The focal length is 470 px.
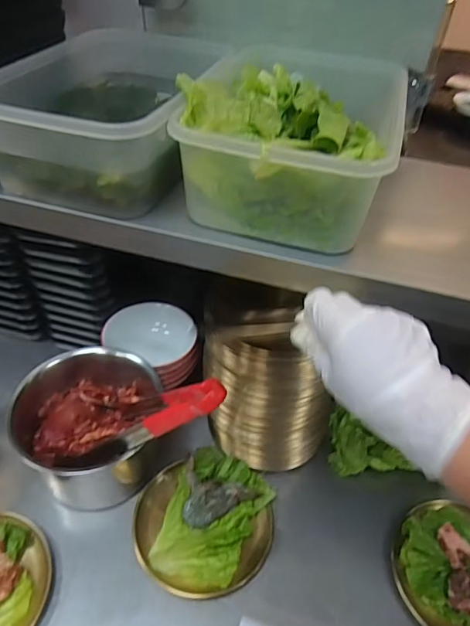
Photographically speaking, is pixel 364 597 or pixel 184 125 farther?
pixel 364 597

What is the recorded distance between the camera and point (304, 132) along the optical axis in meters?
0.51

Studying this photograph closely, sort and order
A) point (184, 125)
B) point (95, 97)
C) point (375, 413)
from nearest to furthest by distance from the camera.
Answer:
1. point (375, 413)
2. point (184, 125)
3. point (95, 97)

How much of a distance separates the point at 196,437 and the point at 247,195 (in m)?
0.37

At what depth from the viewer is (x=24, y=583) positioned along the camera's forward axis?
0.53 metres

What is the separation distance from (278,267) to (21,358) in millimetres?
517

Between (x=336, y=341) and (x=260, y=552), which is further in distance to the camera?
(x=260, y=552)

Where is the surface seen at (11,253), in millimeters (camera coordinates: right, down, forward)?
(-321, -85, 678)

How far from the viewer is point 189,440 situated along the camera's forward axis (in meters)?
0.67

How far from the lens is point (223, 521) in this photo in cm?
58.6

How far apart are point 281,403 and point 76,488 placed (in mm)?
281

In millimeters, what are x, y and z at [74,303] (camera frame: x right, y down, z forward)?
(-242, -15, 714)

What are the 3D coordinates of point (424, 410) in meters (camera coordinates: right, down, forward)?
(0.118, 0.061, 0.297)

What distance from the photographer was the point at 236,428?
0.64m

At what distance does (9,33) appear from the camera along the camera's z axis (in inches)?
21.44

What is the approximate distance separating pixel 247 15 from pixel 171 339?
1.586 feet

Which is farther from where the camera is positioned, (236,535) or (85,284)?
(85,284)

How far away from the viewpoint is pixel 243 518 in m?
0.59

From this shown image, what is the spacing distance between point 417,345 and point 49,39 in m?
0.59

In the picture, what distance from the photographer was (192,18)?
2.190ft

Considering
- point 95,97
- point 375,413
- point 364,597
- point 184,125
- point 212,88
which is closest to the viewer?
point 375,413

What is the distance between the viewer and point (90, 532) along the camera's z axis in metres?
0.58

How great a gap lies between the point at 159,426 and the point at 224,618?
0.728ft
